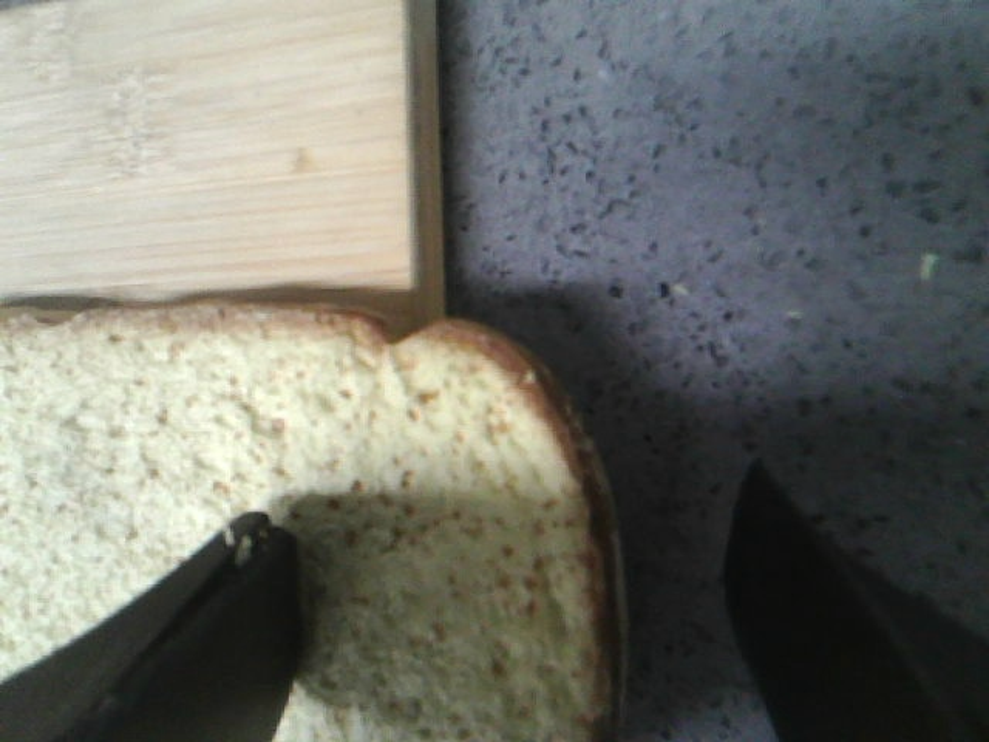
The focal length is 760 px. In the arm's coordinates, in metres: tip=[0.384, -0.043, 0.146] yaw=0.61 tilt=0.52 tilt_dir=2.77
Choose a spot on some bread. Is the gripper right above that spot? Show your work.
Bread: pixel (430, 475)
Spot straight below the gripper: (508, 562)
Error right in the image ≈ -0.012 m
Error up in the image ≈ 0.013 m
Image right, in the arm's axes = (cos(yaw), sin(yaw)) = (cos(0.61), sin(0.61)) = (0.820, 0.573)
Image up, in the arm's axes = (-sin(yaw), cos(yaw)) = (-0.573, 0.820)
Move = error right · image right + error up · image up = -0.012 · (0.820, 0.573) + 0.013 · (-0.573, 0.820) = (-0.017, 0.004) m
New position = tip + move = (0.384, -0.043) + (-0.017, 0.004) = (0.367, -0.039) m
Distance to move = √((-0.017)² + 0.004²) = 0.017 m
Lined up (within 0.02 m)? 0.017 < 0.02, so yes
